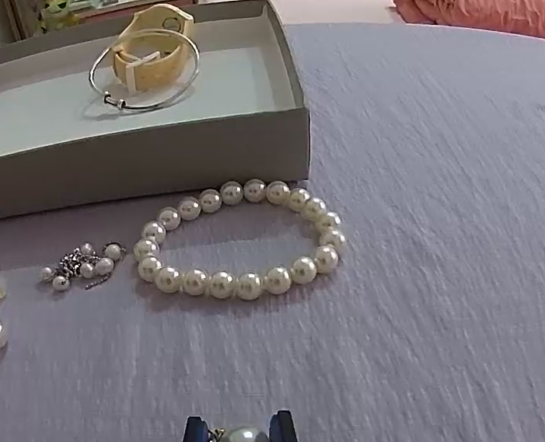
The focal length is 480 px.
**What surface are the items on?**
A pale purple cloth

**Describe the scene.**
A loop of white pearl-like beads lies on a pale purple cloth, with a small cluster of beaded jewelry to its left. Behind them is a shallow grey box holding a yellowish watch and a thin silver bangle. The gripper at the bottom edge has a shiny, pearl-like bead between its jaws.

**What's the camera depth reading for the pink pillow at pixel column 528, row 5?**
about 37.3 in

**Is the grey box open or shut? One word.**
Open

